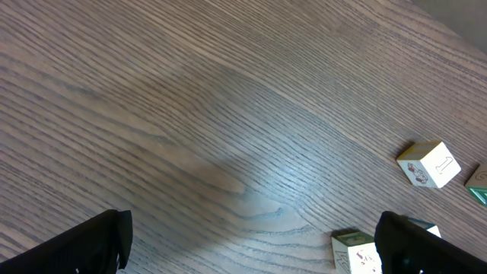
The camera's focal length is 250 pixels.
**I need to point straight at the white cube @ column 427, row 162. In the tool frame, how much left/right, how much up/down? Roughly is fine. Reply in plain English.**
The alignment correction needed for the white cube @ column 427, row 162 in the gripper's frame is 0.16 metres right and 0.04 metres down.

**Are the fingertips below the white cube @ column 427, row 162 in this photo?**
Yes.

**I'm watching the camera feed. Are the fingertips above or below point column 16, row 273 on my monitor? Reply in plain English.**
The fingertips appear above point column 16, row 273 in the picture.

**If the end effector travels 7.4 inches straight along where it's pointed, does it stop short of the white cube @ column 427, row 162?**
No.

